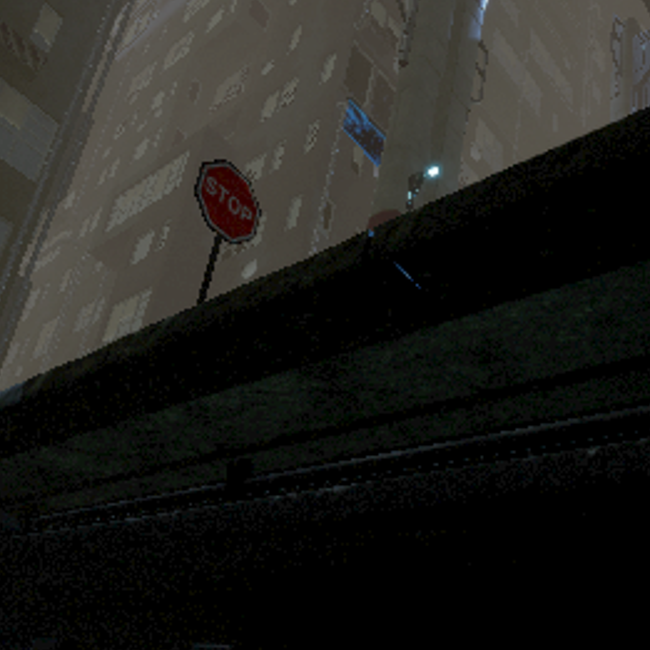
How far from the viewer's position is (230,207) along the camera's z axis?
473cm

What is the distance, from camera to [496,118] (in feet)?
139

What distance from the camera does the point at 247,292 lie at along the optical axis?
2.55m

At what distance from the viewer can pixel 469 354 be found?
8.82 feet

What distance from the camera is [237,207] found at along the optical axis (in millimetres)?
4775

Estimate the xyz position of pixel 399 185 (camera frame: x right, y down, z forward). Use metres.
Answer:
(1.44, -2.70, 17.73)

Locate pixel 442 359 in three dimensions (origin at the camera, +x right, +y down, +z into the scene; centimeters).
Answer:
(38, 14, 274)

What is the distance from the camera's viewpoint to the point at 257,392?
10.1 ft

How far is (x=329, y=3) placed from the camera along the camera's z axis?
3054 cm

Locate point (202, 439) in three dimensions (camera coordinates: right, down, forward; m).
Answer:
(-0.58, 0.55, 3.62)

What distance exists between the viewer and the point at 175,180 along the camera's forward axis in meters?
28.4

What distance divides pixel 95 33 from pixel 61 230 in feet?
61.3

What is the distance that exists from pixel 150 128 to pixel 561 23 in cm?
2392

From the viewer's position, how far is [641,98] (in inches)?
1201
